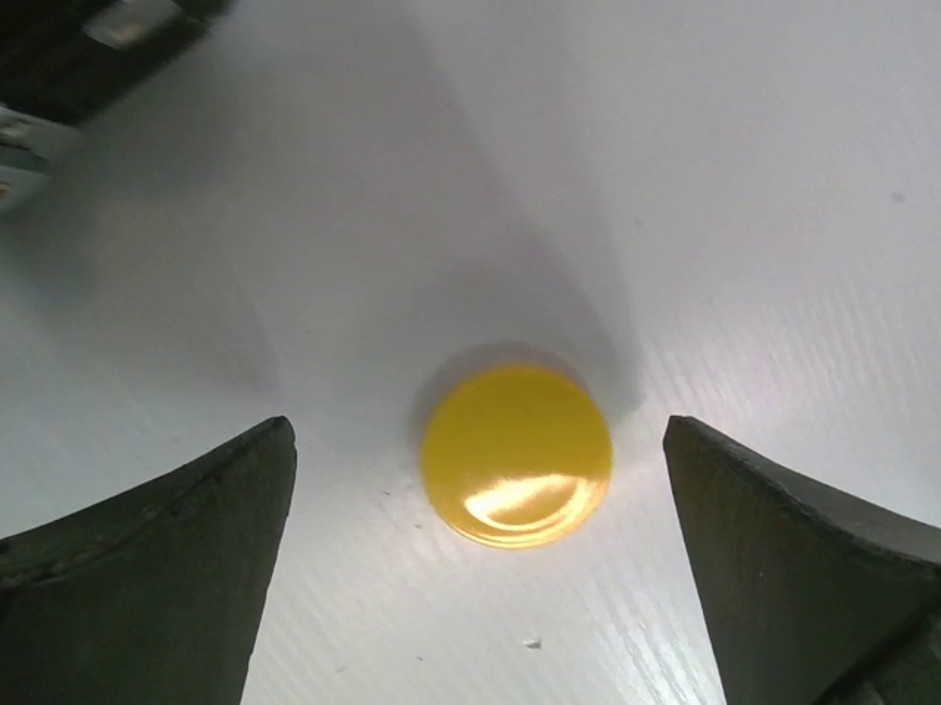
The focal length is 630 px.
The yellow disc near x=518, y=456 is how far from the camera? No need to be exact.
16 centimetres.
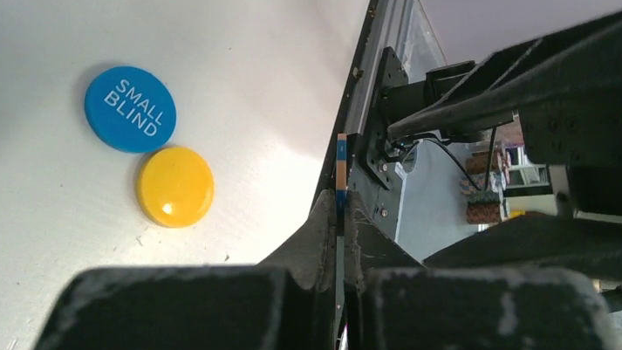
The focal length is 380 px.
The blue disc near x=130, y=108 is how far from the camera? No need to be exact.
21 centimetres.
